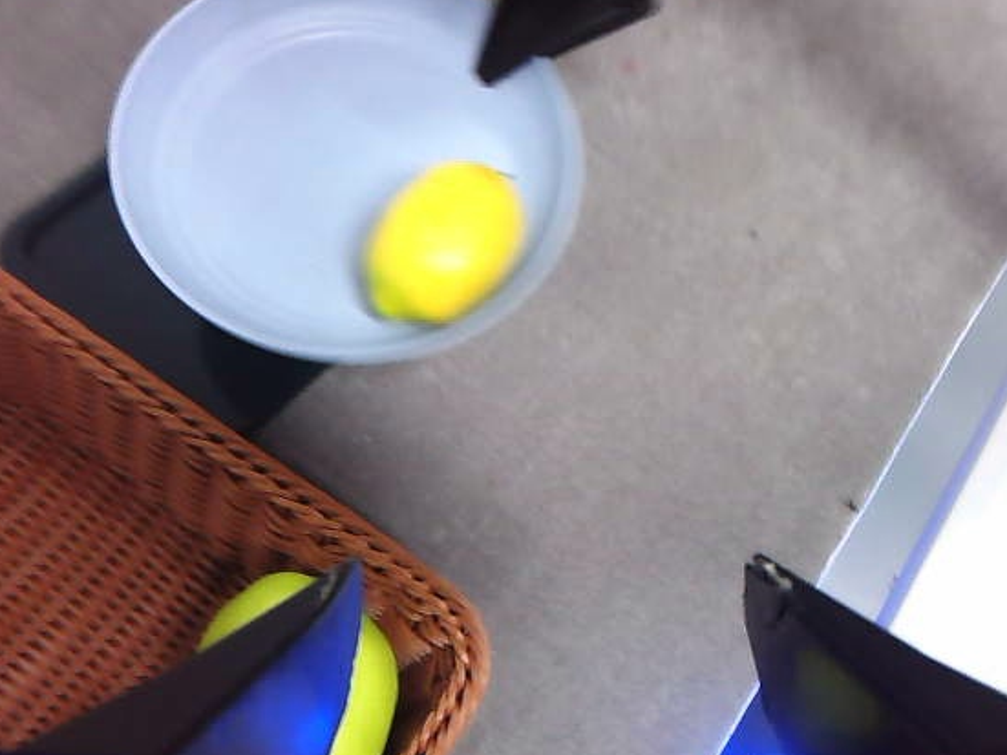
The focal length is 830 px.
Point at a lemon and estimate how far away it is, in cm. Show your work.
Position in the image: (423, 275)
Edge pixels: (376, 311), (508, 179)
Size in pixels = sqrt((508 - 376)**2 + (311 - 179)**2) = 187 px
Real size ~ 9.1 cm
Distance = focal length * real size / size in pixels = 830 * 9.1 / 187 = 40.4 cm
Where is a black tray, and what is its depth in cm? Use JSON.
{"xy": [70, 247], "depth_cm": 41.6}
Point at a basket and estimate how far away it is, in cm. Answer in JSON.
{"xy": [117, 512], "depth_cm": 36.6}
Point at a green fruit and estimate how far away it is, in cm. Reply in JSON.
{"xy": [357, 746], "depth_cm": 7.8}
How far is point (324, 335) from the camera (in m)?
0.391
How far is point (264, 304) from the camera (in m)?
0.402
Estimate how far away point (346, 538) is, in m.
0.320
